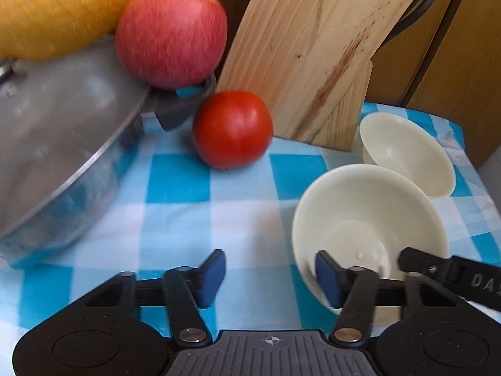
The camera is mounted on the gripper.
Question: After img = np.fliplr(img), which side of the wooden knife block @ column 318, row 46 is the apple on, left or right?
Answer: Right.

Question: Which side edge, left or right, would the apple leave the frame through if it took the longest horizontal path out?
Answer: Right.

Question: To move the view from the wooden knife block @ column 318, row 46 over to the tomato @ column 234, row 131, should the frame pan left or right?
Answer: Left.

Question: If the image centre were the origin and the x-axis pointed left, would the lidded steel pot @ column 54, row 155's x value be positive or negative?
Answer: Positive.

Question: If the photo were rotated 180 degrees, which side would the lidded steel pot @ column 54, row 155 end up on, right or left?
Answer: Right.

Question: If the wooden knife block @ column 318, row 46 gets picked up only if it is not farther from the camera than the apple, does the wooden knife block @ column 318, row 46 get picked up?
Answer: No.

